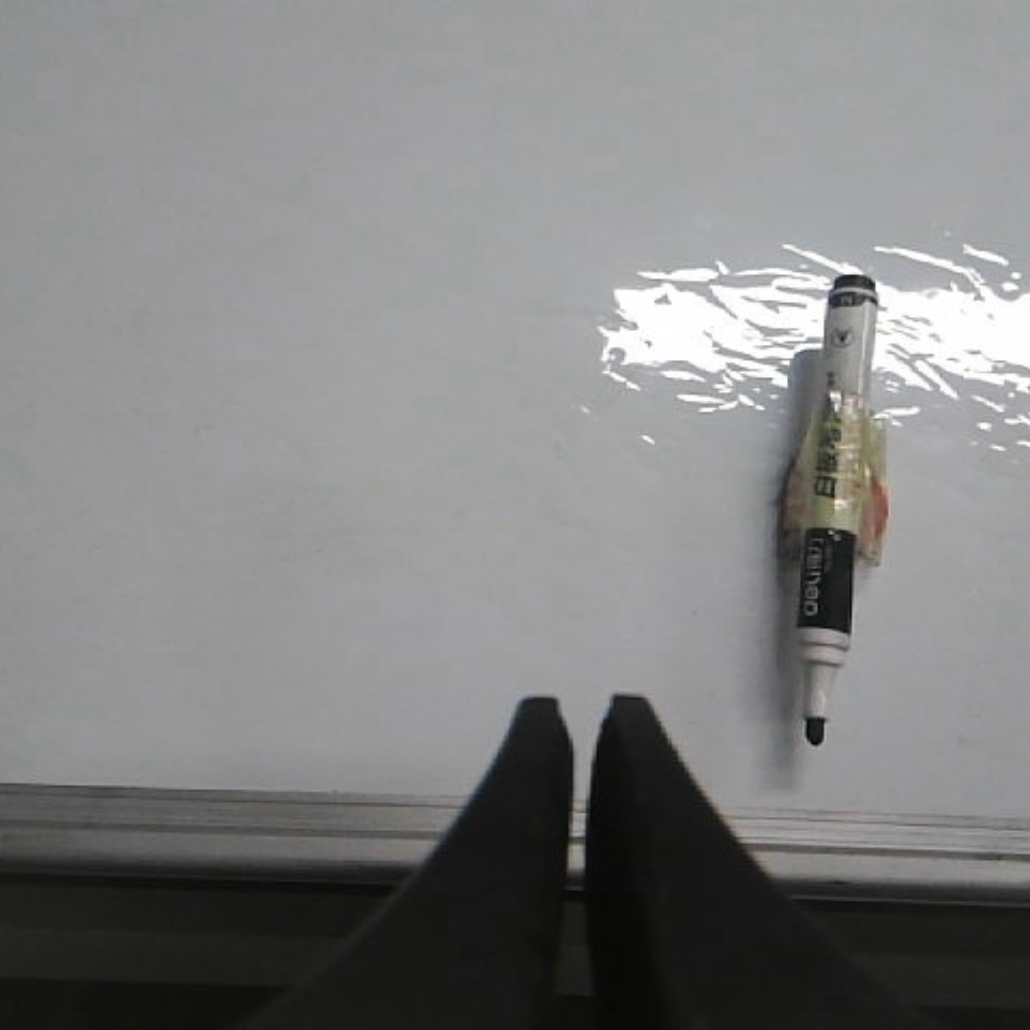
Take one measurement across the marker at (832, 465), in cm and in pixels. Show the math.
Real size ≈ 13.5 cm
Endpoints: (816, 745), (844, 276)
Apparent size = √((844 − 816)² + (745 − 276)²) = 470 px
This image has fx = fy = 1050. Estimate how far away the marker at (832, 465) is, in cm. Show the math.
Distance = focal length × real size ÷ apparent size = 1050 × 13.5 ÷ 470 = 30.2 cm
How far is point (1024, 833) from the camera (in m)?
0.291
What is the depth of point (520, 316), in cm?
33.2
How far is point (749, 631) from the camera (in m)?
0.304
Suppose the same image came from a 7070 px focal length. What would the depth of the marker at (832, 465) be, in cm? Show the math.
Distance = focal length × real size ÷ apparent size = 7070 × 13.5 ÷ 470 = 203.1 cm
